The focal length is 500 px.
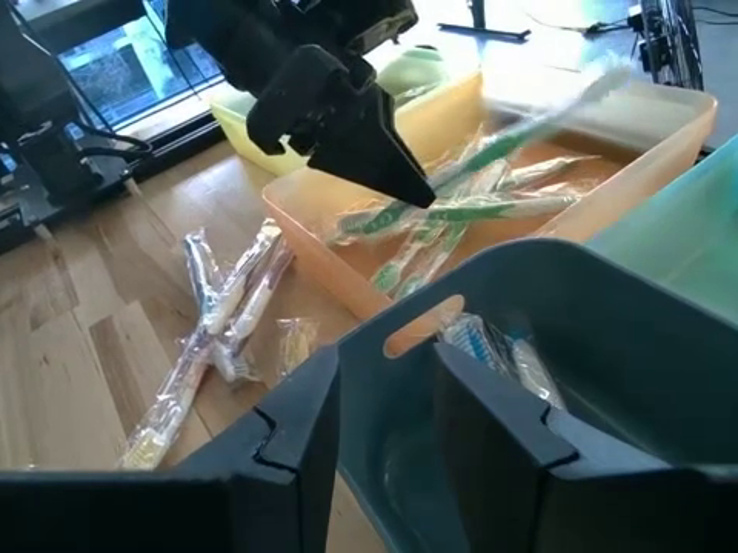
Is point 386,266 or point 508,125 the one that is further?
point 508,125

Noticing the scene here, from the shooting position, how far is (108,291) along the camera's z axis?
42.7 cm

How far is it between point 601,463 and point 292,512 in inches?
1.43

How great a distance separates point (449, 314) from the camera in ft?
0.752

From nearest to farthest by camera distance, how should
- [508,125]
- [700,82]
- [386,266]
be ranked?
[386,266]
[508,125]
[700,82]

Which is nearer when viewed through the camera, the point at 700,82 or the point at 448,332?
the point at 448,332

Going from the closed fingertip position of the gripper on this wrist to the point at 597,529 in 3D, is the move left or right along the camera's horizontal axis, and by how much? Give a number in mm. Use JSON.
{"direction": "right", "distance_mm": 17}

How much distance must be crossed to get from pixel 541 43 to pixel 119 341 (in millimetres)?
2941

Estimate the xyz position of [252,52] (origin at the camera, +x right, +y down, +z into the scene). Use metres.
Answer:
(-0.069, -0.133, 0.292)

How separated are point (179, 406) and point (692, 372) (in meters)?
0.259

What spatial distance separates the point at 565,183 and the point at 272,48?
0.763ft

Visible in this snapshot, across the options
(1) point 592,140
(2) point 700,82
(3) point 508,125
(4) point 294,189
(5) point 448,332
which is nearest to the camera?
(5) point 448,332

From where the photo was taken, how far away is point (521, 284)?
0.239 meters

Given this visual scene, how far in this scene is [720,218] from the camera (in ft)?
1.008

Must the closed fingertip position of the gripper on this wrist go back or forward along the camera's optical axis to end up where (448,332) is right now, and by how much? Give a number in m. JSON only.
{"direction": "forward", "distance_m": 0.120}

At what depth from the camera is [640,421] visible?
9.18 inches

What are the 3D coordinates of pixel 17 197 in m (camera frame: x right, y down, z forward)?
(-0.417, -0.094, 0.566)

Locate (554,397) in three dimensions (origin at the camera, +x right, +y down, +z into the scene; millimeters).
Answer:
(78, 51, 215)

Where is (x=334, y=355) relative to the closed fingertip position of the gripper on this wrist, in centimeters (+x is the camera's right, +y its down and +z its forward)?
(-1.2, -0.3, -1.2)

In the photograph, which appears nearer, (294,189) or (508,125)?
(294,189)

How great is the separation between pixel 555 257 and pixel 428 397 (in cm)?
8.9

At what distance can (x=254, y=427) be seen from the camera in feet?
0.219

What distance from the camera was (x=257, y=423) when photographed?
68 millimetres

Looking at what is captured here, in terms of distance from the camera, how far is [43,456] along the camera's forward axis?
30.3cm

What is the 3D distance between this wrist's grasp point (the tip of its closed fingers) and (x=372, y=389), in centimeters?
11.9

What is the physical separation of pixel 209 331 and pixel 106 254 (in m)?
0.227

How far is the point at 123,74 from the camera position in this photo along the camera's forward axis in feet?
10.313
